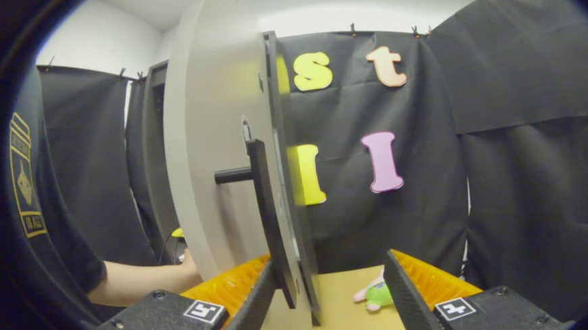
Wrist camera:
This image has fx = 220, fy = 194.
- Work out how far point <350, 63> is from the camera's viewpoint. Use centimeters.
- 107.9 cm
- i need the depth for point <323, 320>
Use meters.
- 0.535 m
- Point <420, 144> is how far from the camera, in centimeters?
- 95.4 cm
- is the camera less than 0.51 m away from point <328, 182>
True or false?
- False
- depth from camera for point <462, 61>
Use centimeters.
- 69.4 cm
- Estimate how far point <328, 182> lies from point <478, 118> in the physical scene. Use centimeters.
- 82.0 cm
